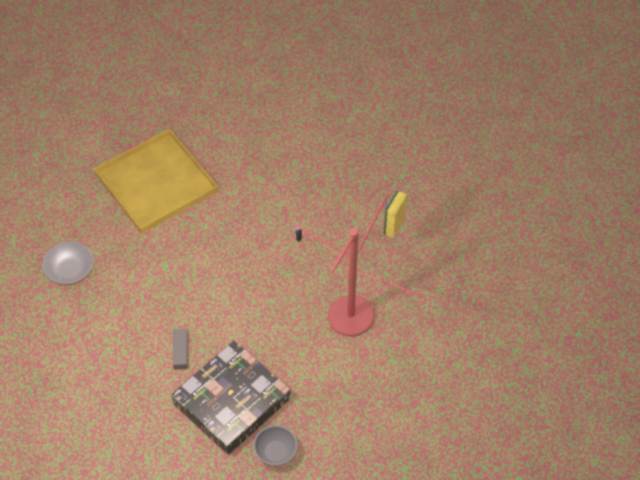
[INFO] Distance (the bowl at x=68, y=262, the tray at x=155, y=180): 0.32m
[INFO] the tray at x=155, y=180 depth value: 3.17m
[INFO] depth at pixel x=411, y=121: 3.29m
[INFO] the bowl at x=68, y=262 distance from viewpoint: 3.03m
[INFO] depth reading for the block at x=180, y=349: 2.86m
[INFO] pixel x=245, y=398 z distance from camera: 2.76m
